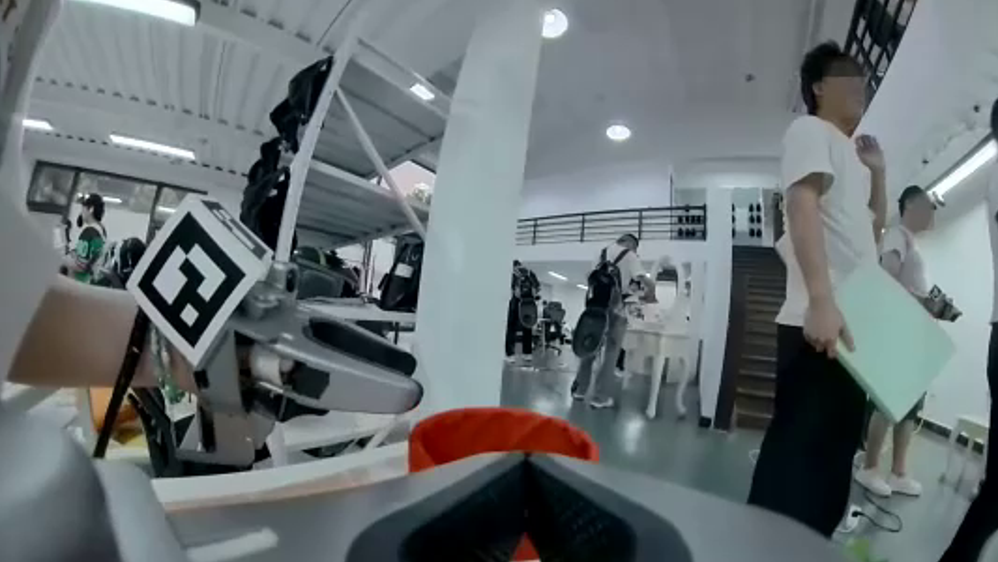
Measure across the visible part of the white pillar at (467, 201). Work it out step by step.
True size ≈ 31.0 cm
Edges: (433, 197), (519, 207)
Apparent size = √((519 - 433)² + (207 - 197)²) = 87 px
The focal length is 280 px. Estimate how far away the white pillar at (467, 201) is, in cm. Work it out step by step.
Distance = focal length · true size / apparent size = 280 · 31.0 / 87 = 99.8 cm
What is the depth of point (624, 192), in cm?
619.0
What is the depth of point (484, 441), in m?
0.331
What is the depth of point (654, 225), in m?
6.081
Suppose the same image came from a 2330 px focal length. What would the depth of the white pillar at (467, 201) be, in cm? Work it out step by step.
Distance = focal length · true size / apparent size = 2330 · 31.0 / 87 = 830.2 cm
